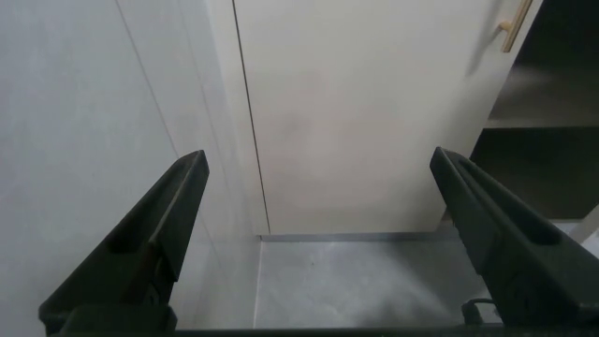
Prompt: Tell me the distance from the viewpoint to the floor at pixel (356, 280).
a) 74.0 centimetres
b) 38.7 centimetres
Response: a

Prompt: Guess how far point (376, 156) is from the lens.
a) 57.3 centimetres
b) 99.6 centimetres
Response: a

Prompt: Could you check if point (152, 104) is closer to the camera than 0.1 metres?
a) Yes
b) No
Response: b

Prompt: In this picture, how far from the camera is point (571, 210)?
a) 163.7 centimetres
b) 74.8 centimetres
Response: b

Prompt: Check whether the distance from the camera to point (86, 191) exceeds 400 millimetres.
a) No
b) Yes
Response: a

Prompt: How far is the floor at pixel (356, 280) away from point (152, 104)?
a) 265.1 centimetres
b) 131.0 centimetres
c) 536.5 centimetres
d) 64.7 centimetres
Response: d

